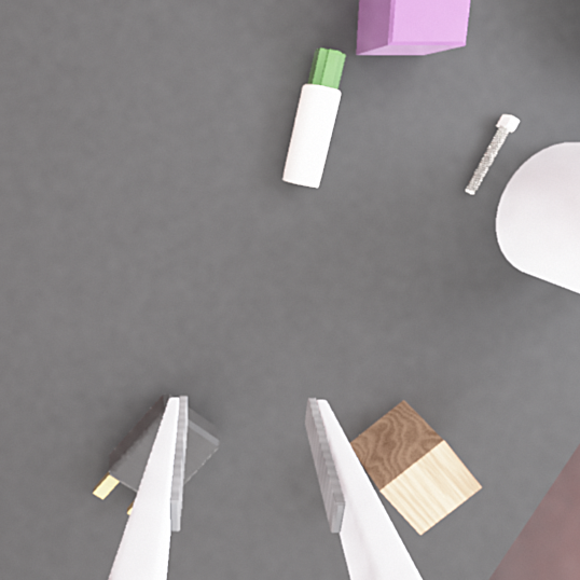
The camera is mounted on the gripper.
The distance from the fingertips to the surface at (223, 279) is 0.119 meters.
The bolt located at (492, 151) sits 0.192 meters from the gripper's fingertips.
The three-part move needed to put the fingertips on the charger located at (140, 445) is 0.045 meters left, 0.086 meters down and 0.084 meters forward.
